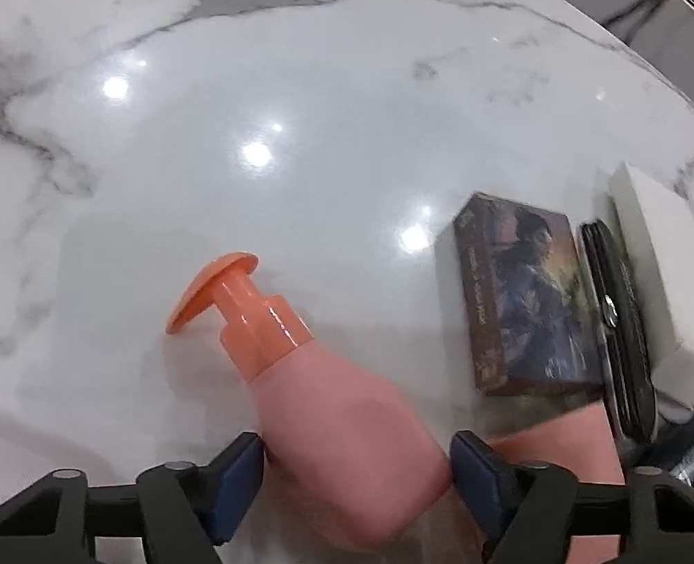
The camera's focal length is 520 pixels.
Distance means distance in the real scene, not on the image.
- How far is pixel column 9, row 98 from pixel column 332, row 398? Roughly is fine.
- About 8 inches.
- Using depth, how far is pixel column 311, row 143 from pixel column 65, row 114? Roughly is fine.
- About 5 inches.
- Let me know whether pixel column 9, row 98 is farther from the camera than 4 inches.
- Yes.
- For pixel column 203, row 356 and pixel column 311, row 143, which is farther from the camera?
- Pixel column 311, row 143.
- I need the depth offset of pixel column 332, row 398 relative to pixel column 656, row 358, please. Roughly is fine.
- About -2 inches.
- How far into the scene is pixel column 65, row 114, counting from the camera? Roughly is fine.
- About 8 inches.
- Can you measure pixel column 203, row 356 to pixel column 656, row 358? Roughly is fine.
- About 7 inches.
